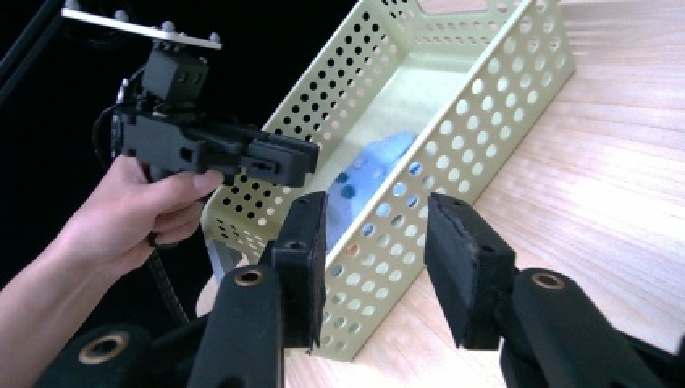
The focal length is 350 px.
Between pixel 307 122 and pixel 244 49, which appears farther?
pixel 244 49

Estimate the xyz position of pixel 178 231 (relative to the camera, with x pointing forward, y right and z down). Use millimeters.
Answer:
(294, -137, 32)

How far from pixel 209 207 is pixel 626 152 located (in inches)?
13.21

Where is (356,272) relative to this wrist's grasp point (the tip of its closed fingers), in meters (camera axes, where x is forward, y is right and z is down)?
(0.100, 0.000, 0.041)

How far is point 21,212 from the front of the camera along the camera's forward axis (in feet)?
2.540

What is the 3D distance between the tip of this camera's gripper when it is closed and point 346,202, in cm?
18.9

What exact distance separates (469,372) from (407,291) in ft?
0.216

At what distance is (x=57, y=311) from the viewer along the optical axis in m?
0.265

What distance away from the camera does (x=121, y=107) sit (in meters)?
0.239

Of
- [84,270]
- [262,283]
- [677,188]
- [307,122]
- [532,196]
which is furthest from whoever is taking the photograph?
[307,122]

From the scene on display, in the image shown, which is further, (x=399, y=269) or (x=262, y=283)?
(x=399, y=269)

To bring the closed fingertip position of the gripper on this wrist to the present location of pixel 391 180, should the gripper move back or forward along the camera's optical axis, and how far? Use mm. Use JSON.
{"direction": "forward", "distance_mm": 80}

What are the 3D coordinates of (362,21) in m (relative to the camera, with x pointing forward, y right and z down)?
(0.359, 0.021, -0.177)

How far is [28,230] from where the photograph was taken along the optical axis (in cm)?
79.2

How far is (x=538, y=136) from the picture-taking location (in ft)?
0.787

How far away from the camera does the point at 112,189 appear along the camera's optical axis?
0.259 meters

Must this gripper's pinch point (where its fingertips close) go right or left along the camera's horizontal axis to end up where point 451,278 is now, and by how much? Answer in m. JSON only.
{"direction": "right", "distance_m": 0.018}

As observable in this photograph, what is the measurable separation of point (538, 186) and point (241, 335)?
0.221m

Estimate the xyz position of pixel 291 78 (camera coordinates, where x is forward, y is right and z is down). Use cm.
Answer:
(92.1, -13.2, -30.3)

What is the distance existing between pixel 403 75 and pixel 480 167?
18.7 cm

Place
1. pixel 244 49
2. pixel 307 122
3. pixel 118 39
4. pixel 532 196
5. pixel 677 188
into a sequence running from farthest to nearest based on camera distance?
pixel 244 49, pixel 118 39, pixel 307 122, pixel 532 196, pixel 677 188

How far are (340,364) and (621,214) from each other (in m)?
0.201

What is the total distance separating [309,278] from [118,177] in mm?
250

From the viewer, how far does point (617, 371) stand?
0.045 metres

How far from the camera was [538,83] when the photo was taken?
0.751 ft

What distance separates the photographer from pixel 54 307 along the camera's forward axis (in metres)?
0.263

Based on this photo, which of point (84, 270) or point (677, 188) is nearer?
point (677, 188)
